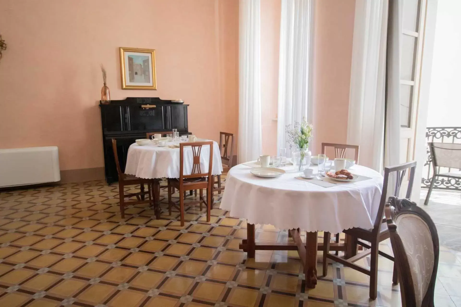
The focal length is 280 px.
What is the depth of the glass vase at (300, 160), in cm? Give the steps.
Edges: (301, 149), (301, 171)
True size ≈ 18.7 cm
Apparent size = 171 - 149 = 22 px
Depth = focal length · true size / apparent size = 280 · 18.7 / 22 = 238.0 cm
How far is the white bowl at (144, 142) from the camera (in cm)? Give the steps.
Edges: (135, 142), (152, 141)
True size ≈ 22.4 cm
Apparent size = √((152 - 135)² + (142 - 141)²) = 17 px
Depth = focal length · true size / apparent size = 280 · 22.4 / 17 = 368.9 cm
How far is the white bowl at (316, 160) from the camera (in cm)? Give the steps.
Edges: (310, 159), (328, 159)
True size ≈ 16.4 cm
Apparent size = 328 - 310 = 18 px
Depth = focal length · true size / apparent size = 280 · 16.4 / 18 = 255.1 cm
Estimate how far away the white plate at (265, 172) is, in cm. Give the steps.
Edges: (250, 172), (285, 172)
True size ≈ 28.0 cm
Apparent size = 285 - 250 = 35 px
Depth = focal length · true size / apparent size = 280 · 28.0 / 35 = 224.0 cm
